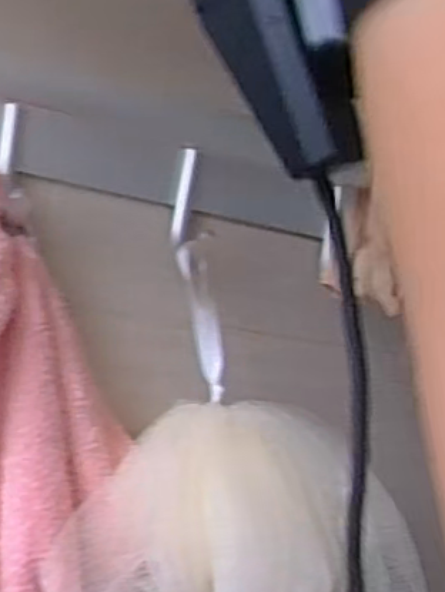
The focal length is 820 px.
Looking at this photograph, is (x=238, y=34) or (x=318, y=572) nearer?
(x=238, y=34)

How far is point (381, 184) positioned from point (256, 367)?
0.309 metres

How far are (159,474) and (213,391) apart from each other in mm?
60

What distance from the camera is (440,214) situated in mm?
189

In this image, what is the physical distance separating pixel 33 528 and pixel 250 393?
0.576 feet

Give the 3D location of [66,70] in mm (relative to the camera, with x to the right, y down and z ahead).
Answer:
(-87, -124, 452)

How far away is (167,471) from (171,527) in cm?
2.7

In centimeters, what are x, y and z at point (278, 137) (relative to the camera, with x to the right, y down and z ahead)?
(1.5, -4.4, 23.8)

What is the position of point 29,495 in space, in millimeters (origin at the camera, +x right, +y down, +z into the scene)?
(-93, 96, 379)

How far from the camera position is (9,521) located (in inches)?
14.92

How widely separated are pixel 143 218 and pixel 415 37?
298mm

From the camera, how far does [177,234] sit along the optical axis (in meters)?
0.482

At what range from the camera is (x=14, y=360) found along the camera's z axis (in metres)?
0.393

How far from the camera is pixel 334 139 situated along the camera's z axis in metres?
0.227

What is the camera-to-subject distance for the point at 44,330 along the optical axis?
402 millimetres

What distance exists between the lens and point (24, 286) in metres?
0.400

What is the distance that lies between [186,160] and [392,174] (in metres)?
0.288

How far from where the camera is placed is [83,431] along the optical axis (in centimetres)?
41.4

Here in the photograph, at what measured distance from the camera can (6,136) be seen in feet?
1.405
